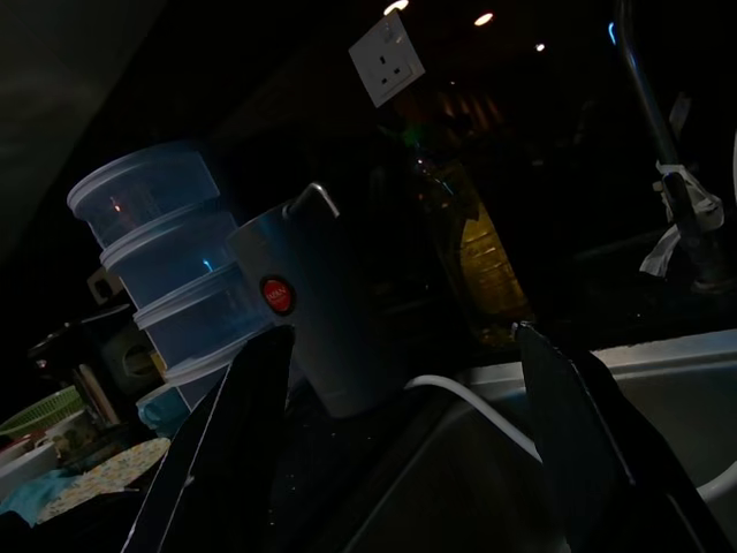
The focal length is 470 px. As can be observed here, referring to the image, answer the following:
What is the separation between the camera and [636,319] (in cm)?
42.7

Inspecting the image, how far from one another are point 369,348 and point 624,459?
1.412 feet

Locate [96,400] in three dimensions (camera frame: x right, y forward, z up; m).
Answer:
(-0.518, 0.878, -0.258)

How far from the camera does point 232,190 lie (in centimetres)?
70.0

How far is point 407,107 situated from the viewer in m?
0.559

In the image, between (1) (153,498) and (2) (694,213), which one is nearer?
(1) (153,498)

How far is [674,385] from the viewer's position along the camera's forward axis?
1.235ft

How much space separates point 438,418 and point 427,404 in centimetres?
1.7

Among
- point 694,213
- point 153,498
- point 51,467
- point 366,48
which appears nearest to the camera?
point 153,498

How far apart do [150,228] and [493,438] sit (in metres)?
0.507

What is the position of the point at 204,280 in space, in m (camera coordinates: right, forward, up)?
(-0.224, 0.635, -0.020)

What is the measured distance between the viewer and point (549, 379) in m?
0.090

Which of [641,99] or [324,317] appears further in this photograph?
[324,317]

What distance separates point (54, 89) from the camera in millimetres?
819

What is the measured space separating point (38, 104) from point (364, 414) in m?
0.834

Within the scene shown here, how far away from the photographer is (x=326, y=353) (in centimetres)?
48.8

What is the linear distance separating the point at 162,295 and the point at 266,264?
0.856 feet

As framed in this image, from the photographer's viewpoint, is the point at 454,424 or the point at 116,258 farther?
the point at 116,258

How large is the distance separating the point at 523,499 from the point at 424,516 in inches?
4.30

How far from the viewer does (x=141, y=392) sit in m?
0.890

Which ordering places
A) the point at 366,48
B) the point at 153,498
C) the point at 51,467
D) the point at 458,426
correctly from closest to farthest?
the point at 153,498 → the point at 458,426 → the point at 366,48 → the point at 51,467

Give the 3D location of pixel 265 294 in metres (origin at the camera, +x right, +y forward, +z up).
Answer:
(-0.109, 0.494, -0.031)

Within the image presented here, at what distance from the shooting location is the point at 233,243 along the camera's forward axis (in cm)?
50.4
